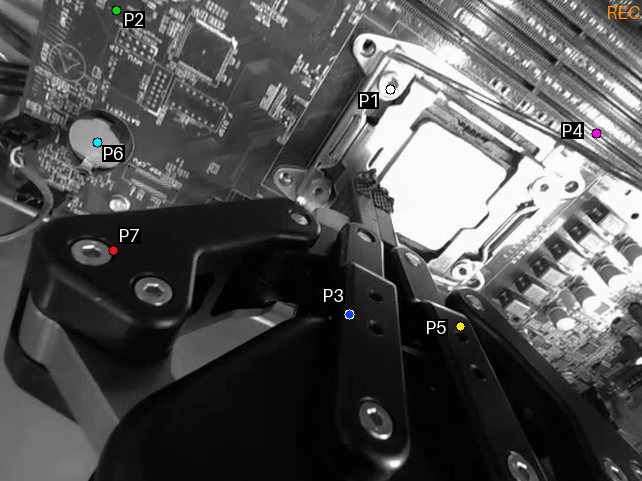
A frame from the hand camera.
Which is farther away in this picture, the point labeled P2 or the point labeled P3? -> point labeled P2
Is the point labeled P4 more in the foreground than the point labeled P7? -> no
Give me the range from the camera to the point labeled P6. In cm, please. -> 16
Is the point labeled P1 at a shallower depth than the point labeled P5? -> no
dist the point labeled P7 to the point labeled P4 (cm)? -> 16
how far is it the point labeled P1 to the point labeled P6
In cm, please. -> 11
